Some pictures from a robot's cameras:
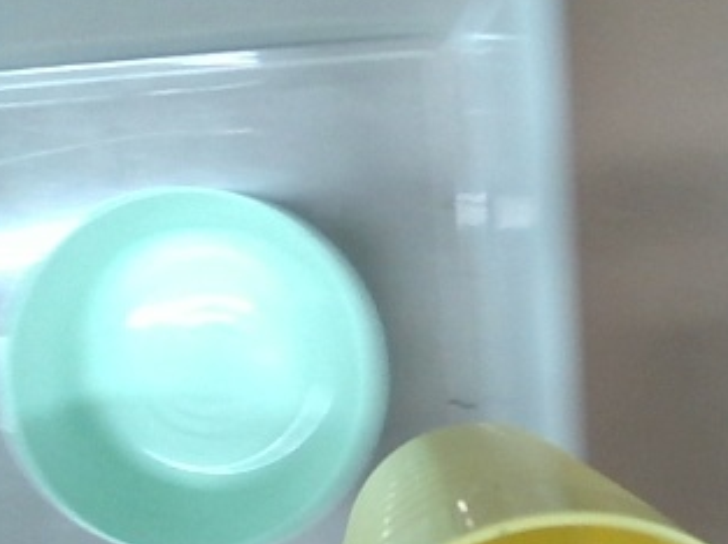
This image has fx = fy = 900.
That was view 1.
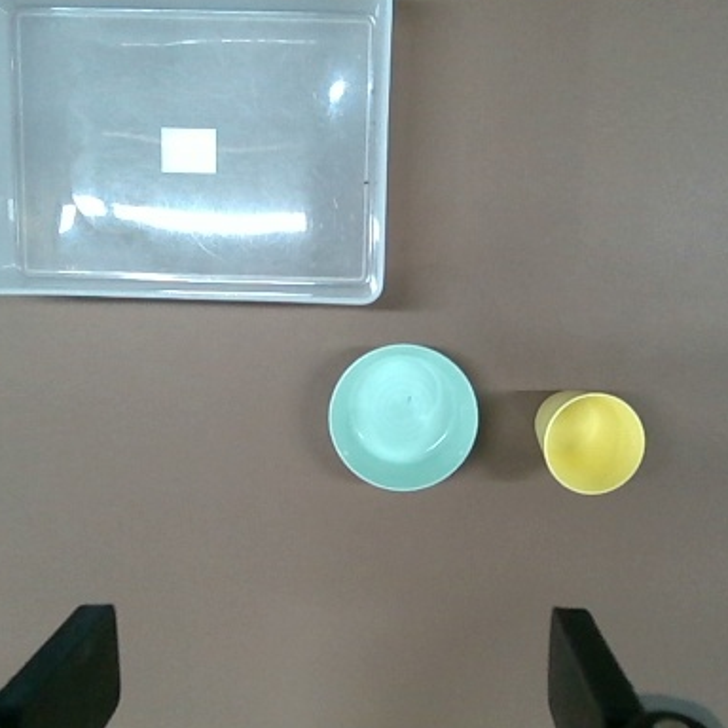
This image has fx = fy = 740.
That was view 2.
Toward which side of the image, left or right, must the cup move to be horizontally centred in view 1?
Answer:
Right.
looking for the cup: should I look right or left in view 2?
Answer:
Right.
